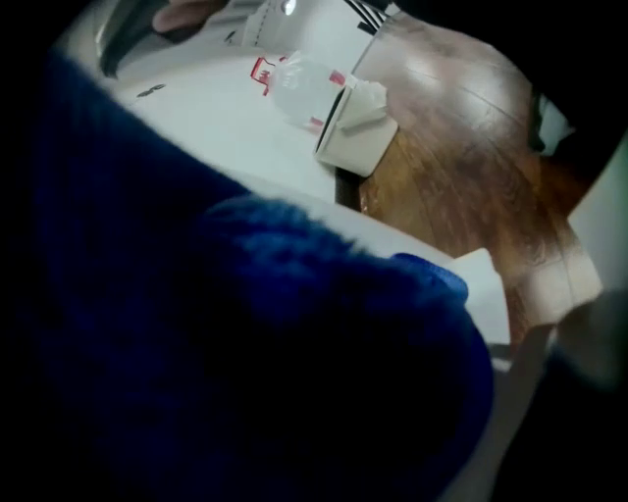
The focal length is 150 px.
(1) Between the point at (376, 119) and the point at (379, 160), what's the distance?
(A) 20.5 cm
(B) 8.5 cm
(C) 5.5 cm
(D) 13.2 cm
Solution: D
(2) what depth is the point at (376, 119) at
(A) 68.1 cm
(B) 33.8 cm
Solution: B
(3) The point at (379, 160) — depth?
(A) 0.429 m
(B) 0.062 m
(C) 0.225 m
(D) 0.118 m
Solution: A
